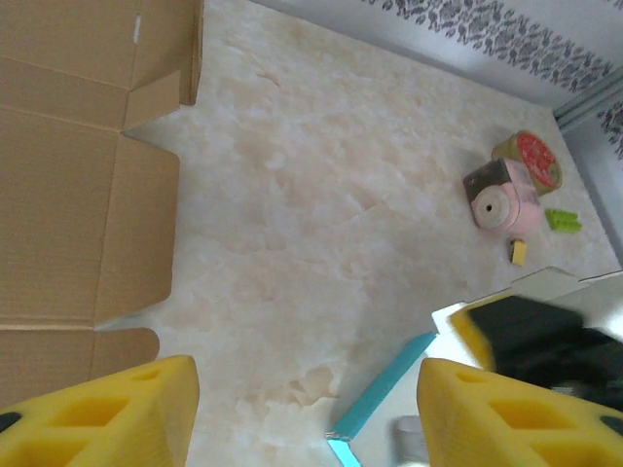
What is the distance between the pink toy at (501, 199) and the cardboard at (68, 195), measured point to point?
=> 43.3 cm
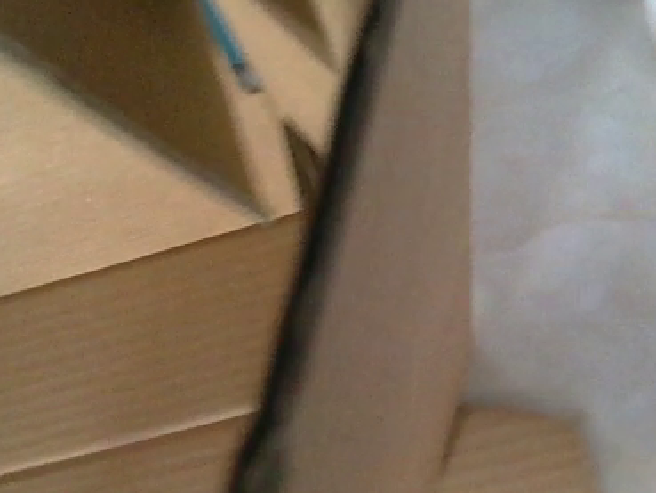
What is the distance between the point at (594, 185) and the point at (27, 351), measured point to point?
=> 15.2 cm
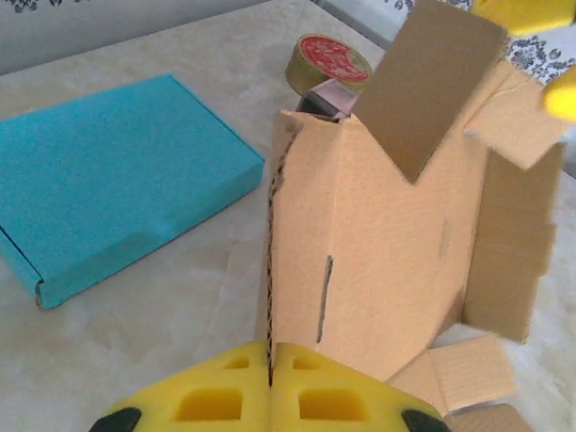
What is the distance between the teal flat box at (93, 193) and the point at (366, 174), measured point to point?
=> 18.9 cm
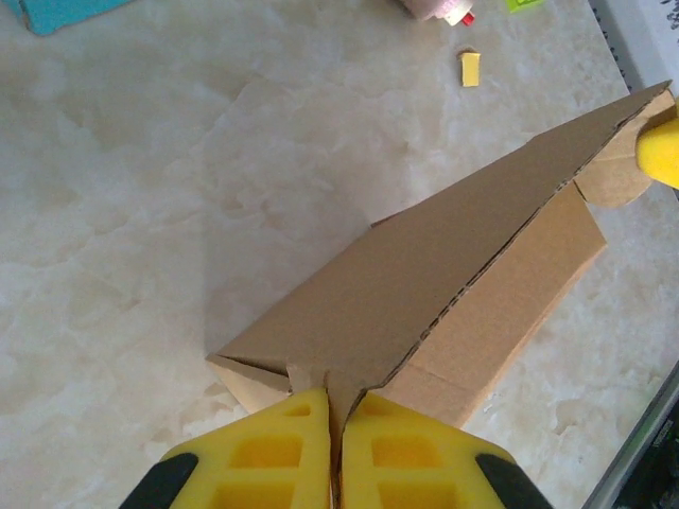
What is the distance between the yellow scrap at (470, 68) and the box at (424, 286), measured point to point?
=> 35.6 cm
